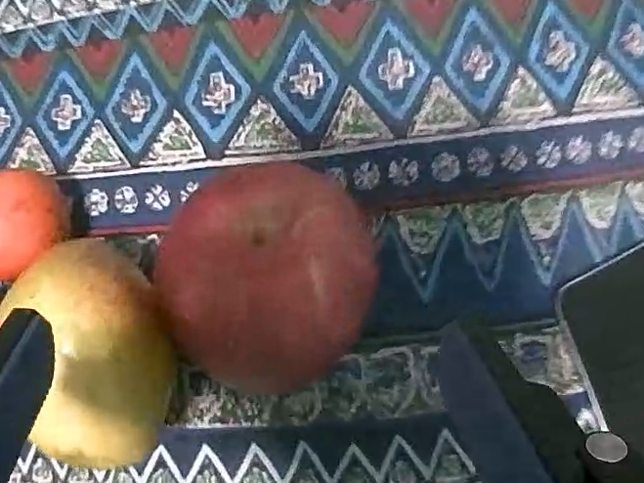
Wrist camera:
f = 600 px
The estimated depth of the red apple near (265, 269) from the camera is 17.1 cm.
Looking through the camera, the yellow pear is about 17.0 cm away.
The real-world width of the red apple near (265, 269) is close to 6.7 cm.
